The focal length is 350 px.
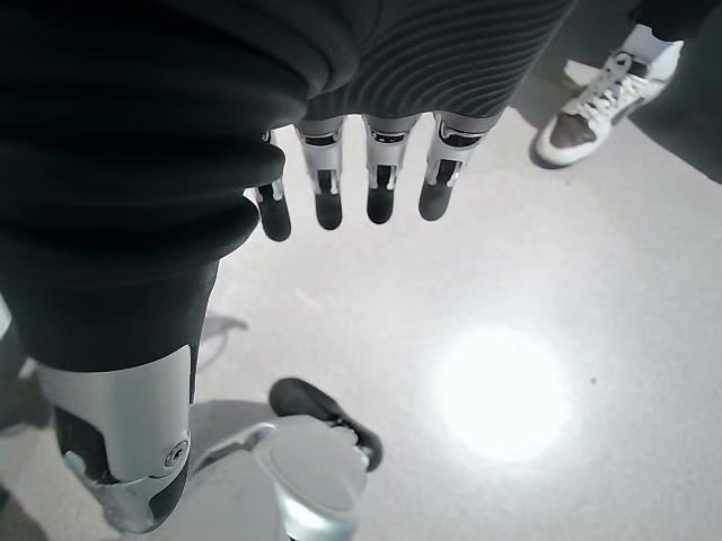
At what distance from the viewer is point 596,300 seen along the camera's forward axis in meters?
0.61

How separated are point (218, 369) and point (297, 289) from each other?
0.19 m

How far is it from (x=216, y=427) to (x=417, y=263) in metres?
0.44

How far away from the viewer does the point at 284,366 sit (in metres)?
0.59

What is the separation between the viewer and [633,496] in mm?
525

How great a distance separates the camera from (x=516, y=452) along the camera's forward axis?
54.7 centimetres

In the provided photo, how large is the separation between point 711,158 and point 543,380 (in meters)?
0.58

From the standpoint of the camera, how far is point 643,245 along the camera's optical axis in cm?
63.9

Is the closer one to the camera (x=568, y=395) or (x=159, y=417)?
(x=159, y=417)

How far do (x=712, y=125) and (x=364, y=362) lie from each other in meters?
0.86

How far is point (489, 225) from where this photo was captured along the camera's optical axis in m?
0.66

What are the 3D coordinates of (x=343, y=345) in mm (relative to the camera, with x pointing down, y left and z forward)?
(126, 20, 602)

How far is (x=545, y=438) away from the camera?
21.70 inches

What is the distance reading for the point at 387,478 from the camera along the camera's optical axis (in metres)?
0.54

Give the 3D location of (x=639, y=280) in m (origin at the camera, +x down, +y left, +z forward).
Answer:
(0.014, -0.506, 0.621)

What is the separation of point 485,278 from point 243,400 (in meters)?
0.47

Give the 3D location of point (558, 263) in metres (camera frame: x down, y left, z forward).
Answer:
(-0.017, -0.369, 0.633)

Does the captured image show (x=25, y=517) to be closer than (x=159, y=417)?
No

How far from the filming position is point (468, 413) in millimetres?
565

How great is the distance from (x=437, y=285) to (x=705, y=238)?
0.51m
